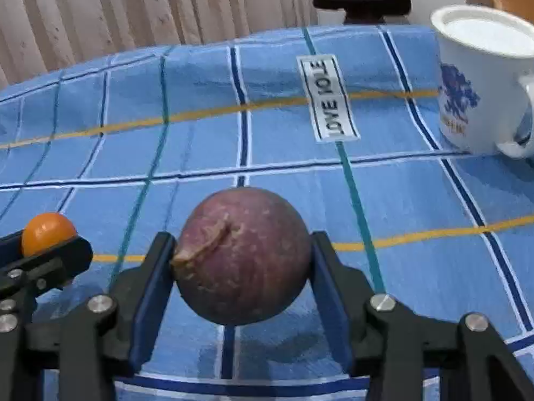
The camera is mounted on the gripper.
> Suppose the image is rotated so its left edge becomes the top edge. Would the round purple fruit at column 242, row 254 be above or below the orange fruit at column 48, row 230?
below
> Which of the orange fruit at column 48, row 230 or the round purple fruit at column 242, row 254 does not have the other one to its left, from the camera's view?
the orange fruit
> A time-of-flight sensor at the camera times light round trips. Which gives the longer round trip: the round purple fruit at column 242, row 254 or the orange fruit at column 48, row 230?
the orange fruit
